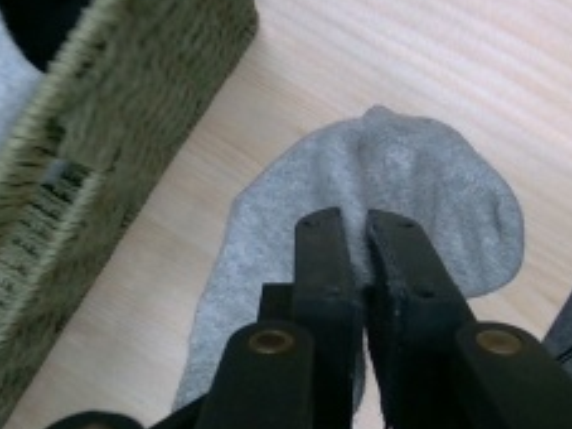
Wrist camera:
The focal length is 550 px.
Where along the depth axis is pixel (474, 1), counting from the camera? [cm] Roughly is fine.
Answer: 25
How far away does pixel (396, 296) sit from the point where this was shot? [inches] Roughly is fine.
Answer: 3
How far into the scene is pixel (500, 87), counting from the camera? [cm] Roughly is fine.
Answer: 25
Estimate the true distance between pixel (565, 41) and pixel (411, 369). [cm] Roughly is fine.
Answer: 22
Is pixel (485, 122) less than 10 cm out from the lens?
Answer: Nope
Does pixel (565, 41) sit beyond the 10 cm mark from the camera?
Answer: Yep
